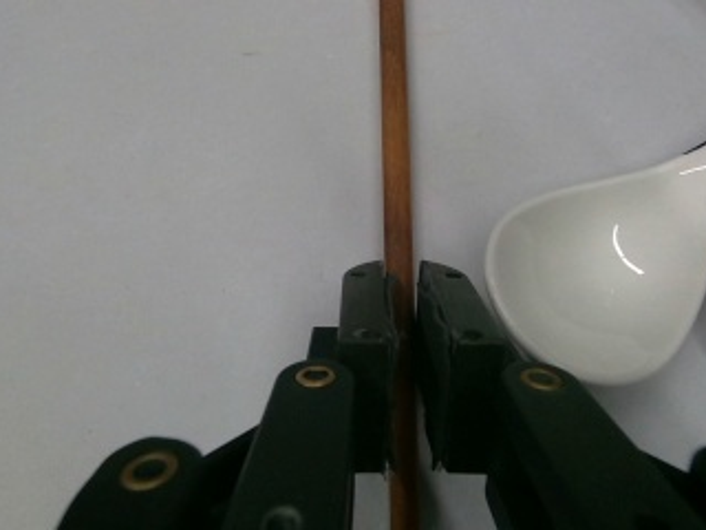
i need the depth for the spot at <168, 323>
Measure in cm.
11.3cm

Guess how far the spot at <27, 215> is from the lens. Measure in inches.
5.0in

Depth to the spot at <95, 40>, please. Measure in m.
0.149m

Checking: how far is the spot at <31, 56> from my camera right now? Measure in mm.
147mm

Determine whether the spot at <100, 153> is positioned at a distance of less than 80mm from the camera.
No

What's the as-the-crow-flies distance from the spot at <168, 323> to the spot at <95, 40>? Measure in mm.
98mm

